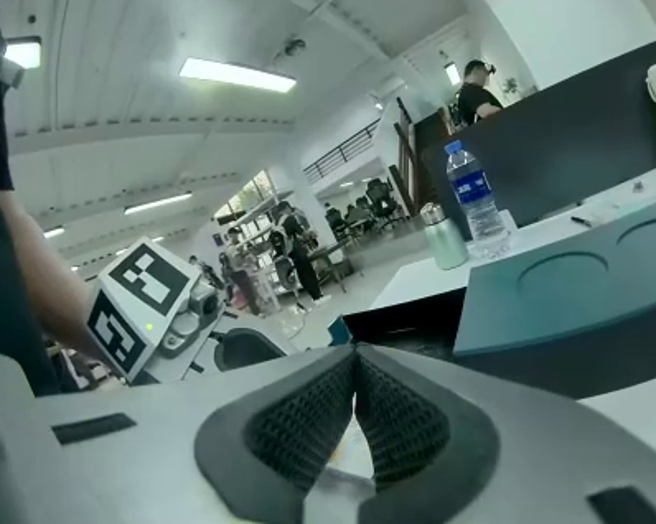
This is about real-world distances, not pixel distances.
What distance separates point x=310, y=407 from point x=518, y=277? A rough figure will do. 22 cm
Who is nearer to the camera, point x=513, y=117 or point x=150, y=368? Point x=150, y=368
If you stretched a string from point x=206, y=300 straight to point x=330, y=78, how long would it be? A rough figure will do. 356 cm
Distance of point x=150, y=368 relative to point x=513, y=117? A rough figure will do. 63 cm
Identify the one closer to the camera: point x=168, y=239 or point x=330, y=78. Point x=330, y=78
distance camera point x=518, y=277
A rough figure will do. 20 cm
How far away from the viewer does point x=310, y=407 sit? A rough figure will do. 8 cm
